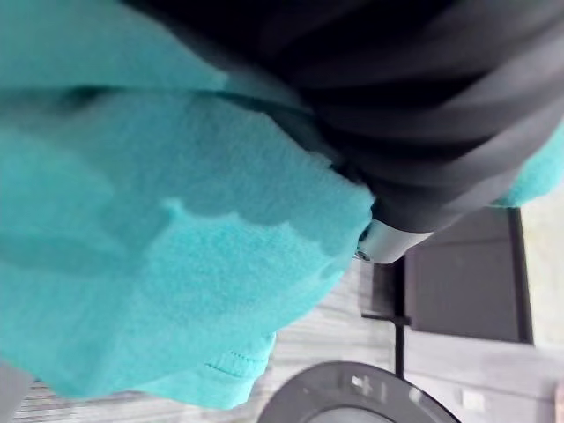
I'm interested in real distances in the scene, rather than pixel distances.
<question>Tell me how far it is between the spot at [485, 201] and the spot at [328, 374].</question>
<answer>Approximately 50.6 cm.</answer>
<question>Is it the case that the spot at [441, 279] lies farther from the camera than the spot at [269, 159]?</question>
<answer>Yes.</answer>
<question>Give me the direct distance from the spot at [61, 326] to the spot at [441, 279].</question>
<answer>Approximately 124.0 cm.</answer>
